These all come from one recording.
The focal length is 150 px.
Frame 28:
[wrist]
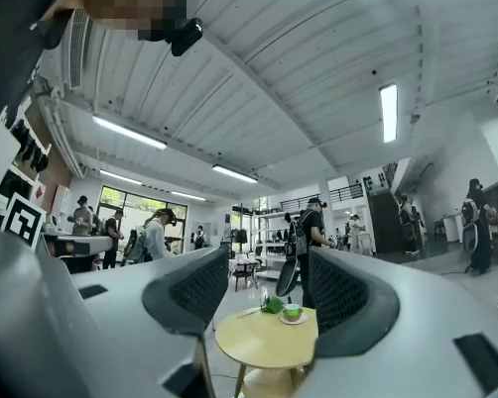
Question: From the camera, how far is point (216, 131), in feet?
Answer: 7.8 feet

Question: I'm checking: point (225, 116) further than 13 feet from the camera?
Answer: No

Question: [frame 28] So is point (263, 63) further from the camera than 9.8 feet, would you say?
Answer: No

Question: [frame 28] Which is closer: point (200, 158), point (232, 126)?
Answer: Point (232, 126)

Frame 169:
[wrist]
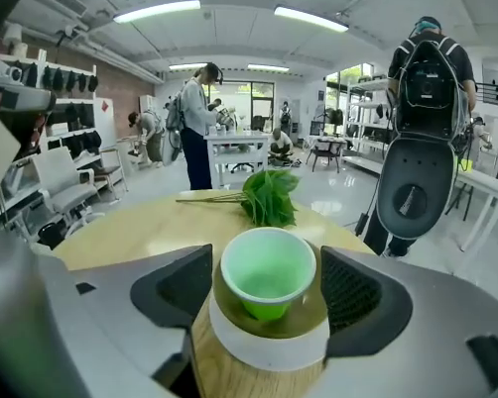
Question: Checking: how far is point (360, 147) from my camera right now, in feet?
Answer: 9.8 feet

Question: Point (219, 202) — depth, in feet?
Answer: 1.2 feet

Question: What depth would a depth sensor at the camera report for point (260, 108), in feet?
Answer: 15.0 feet

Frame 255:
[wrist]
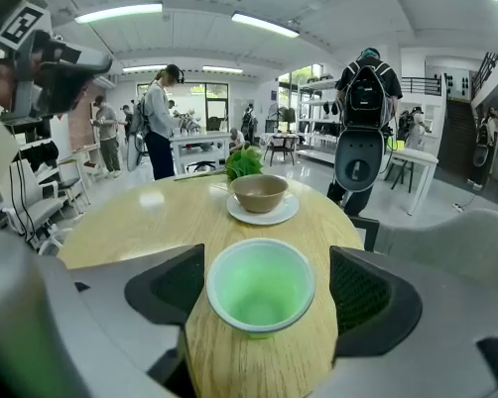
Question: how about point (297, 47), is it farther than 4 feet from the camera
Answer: Yes

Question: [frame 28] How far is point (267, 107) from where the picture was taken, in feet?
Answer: 6.0 feet

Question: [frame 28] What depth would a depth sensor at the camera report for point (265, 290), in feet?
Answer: 10.3 feet

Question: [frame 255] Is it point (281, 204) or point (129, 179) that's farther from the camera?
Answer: Point (129, 179)

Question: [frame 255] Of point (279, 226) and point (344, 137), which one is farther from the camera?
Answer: Point (344, 137)

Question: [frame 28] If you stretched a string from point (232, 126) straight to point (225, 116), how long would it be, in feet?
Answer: 0.8 feet

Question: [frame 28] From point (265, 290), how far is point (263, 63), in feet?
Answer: 13.1 feet

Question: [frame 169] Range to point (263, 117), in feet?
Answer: 15.5 feet

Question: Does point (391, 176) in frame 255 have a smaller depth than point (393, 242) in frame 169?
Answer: No

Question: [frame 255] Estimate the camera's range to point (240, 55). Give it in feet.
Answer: 9.9 feet

